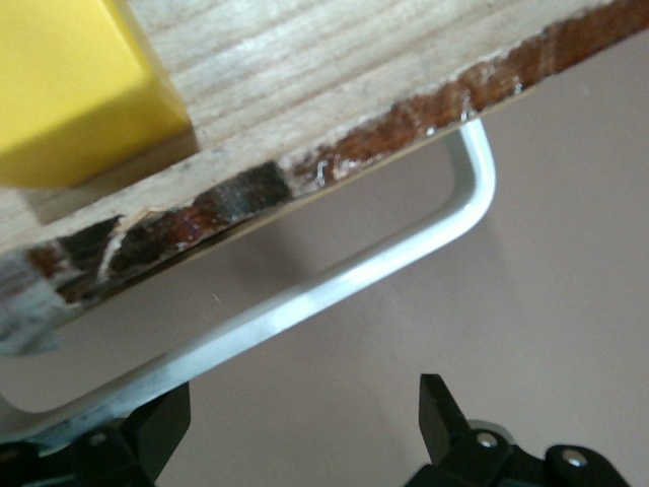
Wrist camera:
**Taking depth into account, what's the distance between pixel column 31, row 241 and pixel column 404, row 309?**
0.22 m

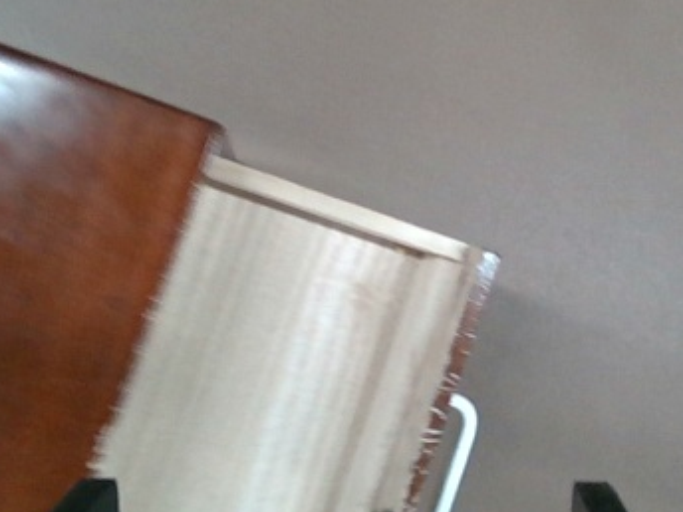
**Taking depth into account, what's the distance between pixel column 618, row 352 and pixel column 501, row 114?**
0.21 m

